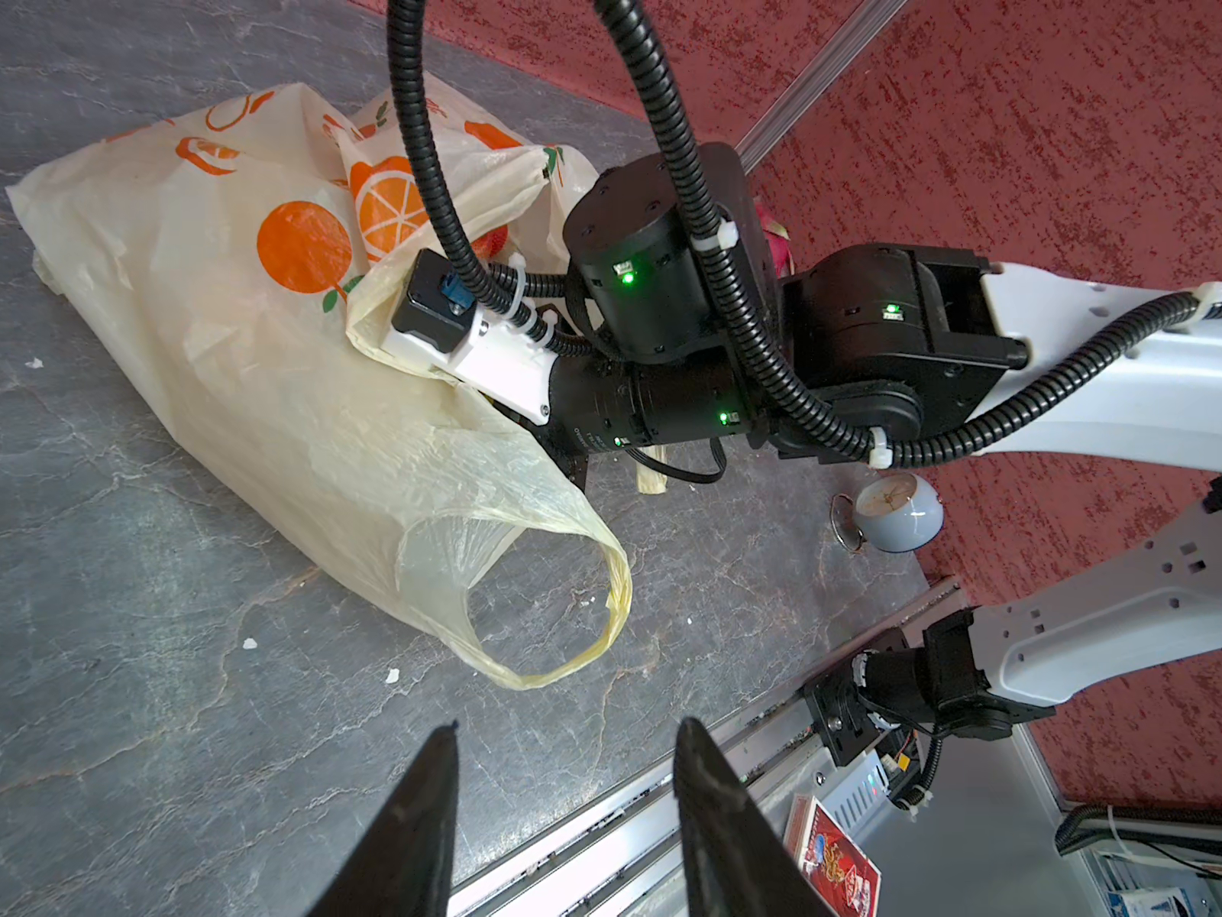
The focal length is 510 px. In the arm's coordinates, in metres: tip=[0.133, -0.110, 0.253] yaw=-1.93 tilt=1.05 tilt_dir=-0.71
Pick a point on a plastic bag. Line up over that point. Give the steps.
Plastic bag: at (208, 231)
Spot straight below the gripper: (334, 746)
Error right in the image: about -0.109 m
Error up in the image: about 0.185 m
Image right, in the arm's axes = (cos(yaw), sin(yaw)) = (cos(-1.93), sin(-1.93)) = (-0.352, -0.936)
Image up, in the arm's axes = (-sin(yaw), cos(yaw)) = (0.936, -0.352)
Move = error right * image right + error up * image up = -0.109 * (-0.352, -0.936) + 0.185 * (0.936, -0.352) = (0.212, 0.037) m
New position = tip + move = (0.133, -0.110) + (0.212, 0.037) = (0.345, -0.073) m
Distance to move = sqrt(0.212^2 + 0.037^2) = 0.215 m
Already lined up (within 0.02 m)? 0.215 >= 0.02, so no
